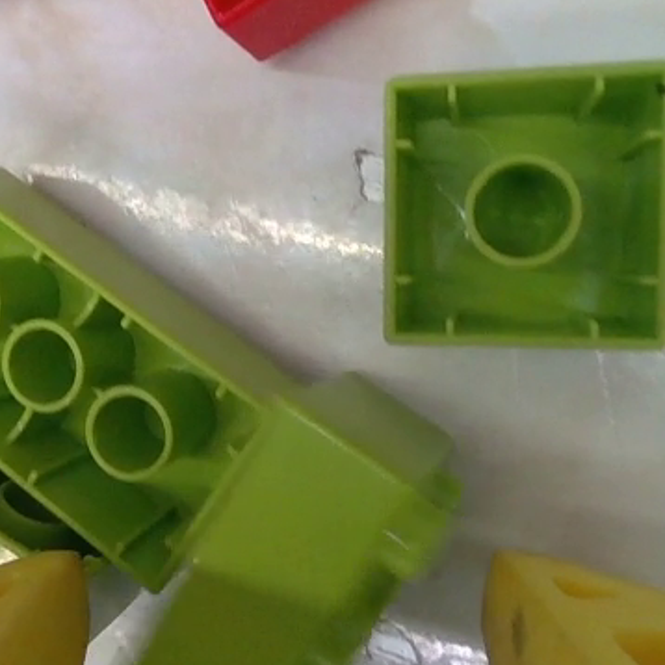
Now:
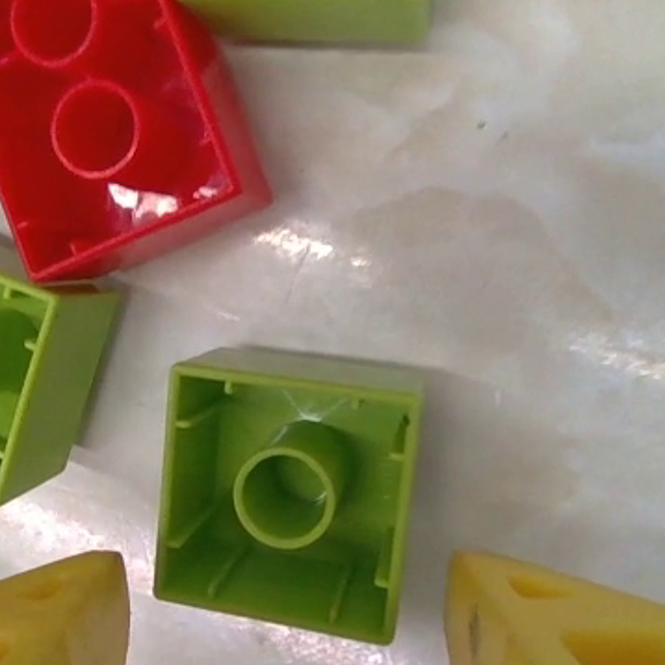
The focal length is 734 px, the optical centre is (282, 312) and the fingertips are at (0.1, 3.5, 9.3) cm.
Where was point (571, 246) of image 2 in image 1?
out of view
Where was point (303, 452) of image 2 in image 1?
[540, 156]
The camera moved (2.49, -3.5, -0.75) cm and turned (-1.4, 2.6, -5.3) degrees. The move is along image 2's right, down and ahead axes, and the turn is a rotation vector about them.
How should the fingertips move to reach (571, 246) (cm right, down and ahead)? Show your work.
Match in image 1: out of view, so can't triangulate
Depth by eye: about 10.4 cm
Right of the camera = (x - centre x) * depth / focal length = (571 - 282) * 10.4 / 734 = 4.1 cm
Down from the camera = (y - centre y) * depth / focal length = (246 - 312) * 10.4 / 734 = -0.9 cm
Offset = (right, down, depth) - fingertips = (4.1, -0.9, 10.4) - (0.1, 3.5, 9.3) = (4.0, -4.4, 1.1) cm
Is that point where the fingertips would close? no
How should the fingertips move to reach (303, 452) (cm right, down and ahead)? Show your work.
Match in image 1: (540, 156)
Lens distortion: small
Corrected for the turn = (540, 156) rotated by (1.4, -2.6, 5.3) degrees = (518, 162)
Parallax in y = 162 - 452 = -290 px
Pixels from centre = 162 - 312 = -150 px
Depth = (focal length * move down - pixels from centre * move ahead) / parallax = (734 * (-3.5) - (-150) * (-0.75)) / (-290) = (-2569 - 112.5) / (-290) = -2681.5 / (-290) = 9.2 cm
Right of the camera = (x - centre x) * depth / focal length = (303 - 282) * 9.2 / 734 = 0.3 cm
Down from the camera = (y - centre y) * depth / focal length = (452 - 312) * 9.2 / 734 = 1.8 cm
Offset = (right, down, depth) - fingertips = (0.3, 1.8, 9.2) - (0.1, 3.5, 9.3) = (0.2, -1.7, -0.1) cm
Is that point where the fingertips would close? maybe
